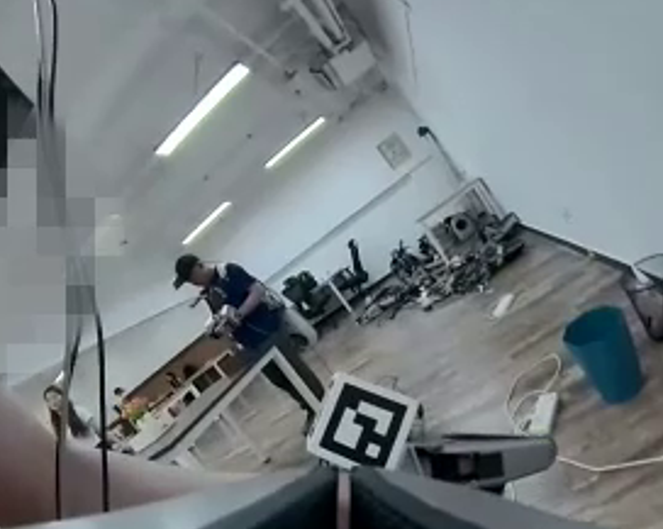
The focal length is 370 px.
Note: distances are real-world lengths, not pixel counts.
- range the point at (374, 203) to the point at (581, 491): 506 cm
- camera depth of the point at (581, 491): 88 cm
- camera range to the point at (559, 106): 144 cm
- the point at (632, 6) depth value: 65 cm
- the point at (269, 259) observed depth: 596 cm
